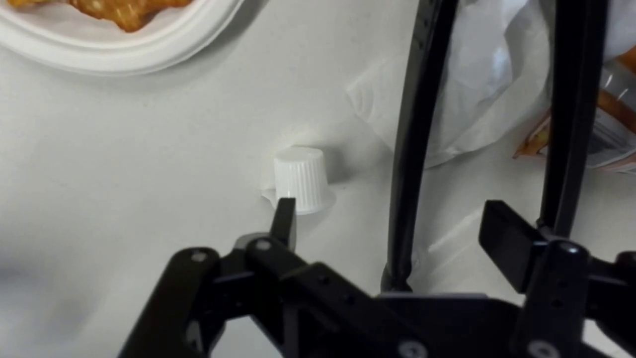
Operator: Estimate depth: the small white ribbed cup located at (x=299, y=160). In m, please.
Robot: 0.189 m or so.
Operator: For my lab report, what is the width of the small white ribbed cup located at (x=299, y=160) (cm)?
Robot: Best guess: 2.8 cm.
